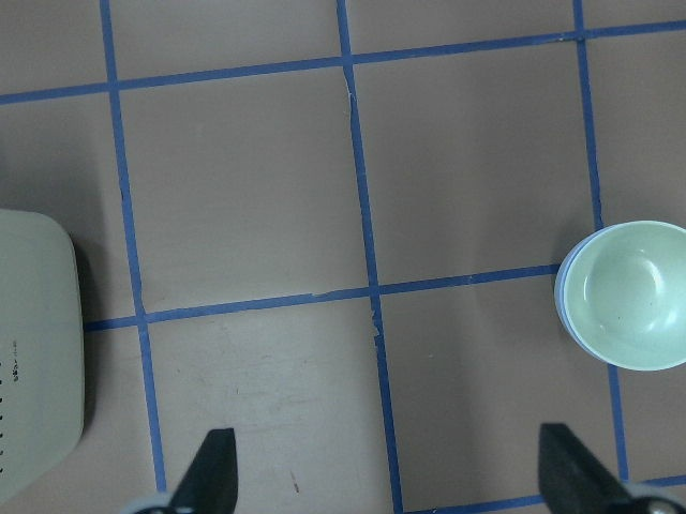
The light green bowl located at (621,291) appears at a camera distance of 0.51 m.
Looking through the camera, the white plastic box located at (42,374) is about 0.43 m away.
